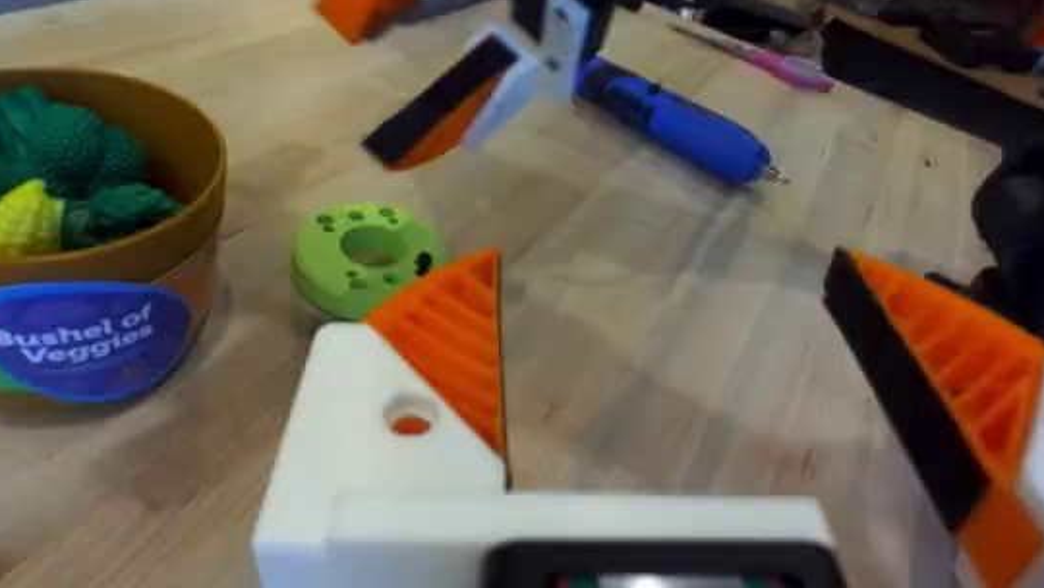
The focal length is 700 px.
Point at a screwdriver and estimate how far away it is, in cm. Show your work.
Pixel: (681, 122)
Edge pixels: (664, 147), (687, 100)
Apparent size = √((687 − 664)² + (147 − 100)²) = 52 px
True size ≈ 4.4 cm
Depth = focal length × true size ÷ apparent size = 700 × 4.4 ÷ 52 = 59.2 cm
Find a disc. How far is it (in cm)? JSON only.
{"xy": [362, 260], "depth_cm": 41.4}
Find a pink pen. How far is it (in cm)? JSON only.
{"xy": [758, 55], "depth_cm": 86.7}
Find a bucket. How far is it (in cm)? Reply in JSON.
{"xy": [84, 347], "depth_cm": 26.7}
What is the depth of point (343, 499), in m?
0.091
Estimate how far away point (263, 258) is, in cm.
40.4
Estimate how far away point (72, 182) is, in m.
0.304
